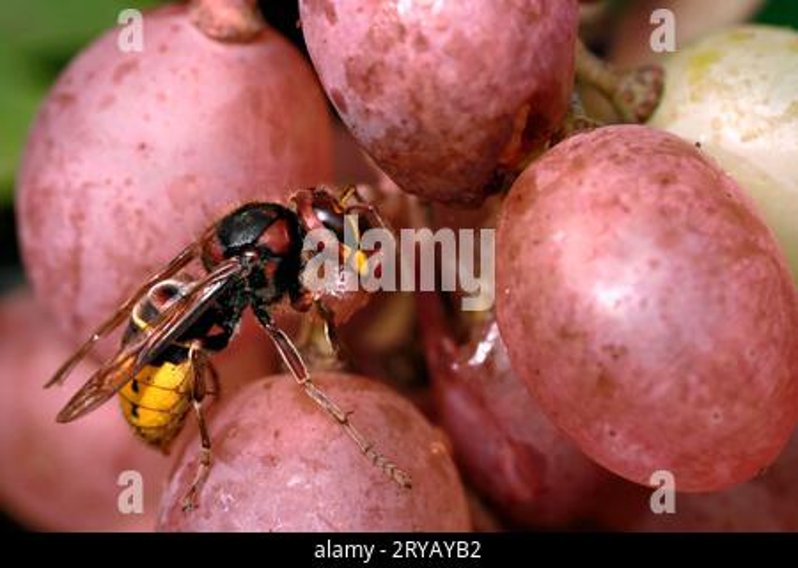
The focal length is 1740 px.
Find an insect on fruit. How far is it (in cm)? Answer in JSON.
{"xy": [213, 320], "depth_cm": 14.0}
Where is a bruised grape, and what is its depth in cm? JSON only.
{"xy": [318, 465], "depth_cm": 12.6}
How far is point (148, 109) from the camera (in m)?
0.14
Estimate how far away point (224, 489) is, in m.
0.13
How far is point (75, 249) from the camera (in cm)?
13.9
